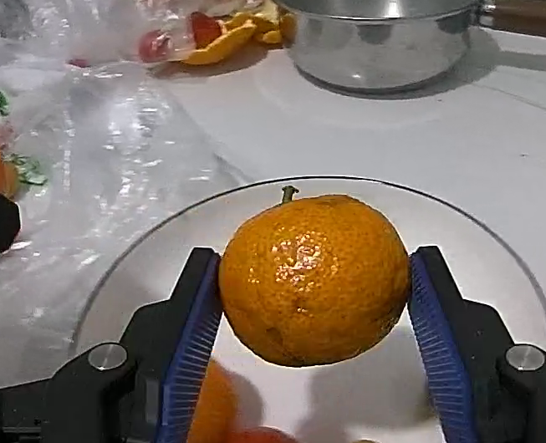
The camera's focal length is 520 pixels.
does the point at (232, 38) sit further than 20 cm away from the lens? Yes
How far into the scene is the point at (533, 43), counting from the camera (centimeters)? 39.3
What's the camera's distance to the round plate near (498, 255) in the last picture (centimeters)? 19.3
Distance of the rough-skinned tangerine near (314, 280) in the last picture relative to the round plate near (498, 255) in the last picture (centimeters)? 12.1
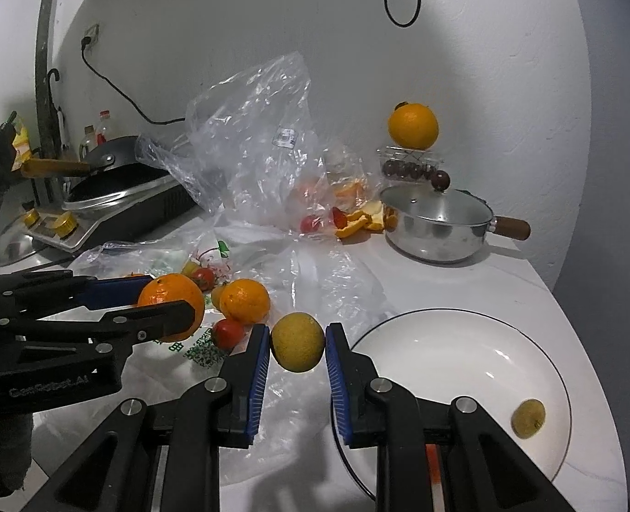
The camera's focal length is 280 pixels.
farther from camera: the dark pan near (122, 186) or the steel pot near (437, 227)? dark pan
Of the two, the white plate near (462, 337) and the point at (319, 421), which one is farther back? white plate near (462, 337)
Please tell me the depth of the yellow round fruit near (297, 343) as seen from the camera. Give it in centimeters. 10.9
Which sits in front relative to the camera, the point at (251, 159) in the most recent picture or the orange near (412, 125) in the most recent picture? point at (251, 159) in the most recent picture
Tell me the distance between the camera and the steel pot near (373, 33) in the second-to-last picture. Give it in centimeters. 31.0
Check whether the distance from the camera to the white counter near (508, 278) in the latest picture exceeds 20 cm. Yes
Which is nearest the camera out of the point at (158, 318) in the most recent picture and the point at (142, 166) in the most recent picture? point at (158, 318) in the most recent picture
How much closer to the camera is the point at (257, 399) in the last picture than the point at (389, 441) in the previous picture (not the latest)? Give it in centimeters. 8.9
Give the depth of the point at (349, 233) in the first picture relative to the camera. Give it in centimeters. 10.9
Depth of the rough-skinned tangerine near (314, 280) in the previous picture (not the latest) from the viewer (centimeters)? 10.3
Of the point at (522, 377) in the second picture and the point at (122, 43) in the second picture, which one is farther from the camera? point at (122, 43) in the second picture
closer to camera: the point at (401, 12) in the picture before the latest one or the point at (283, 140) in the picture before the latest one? point at (283, 140) in the picture before the latest one
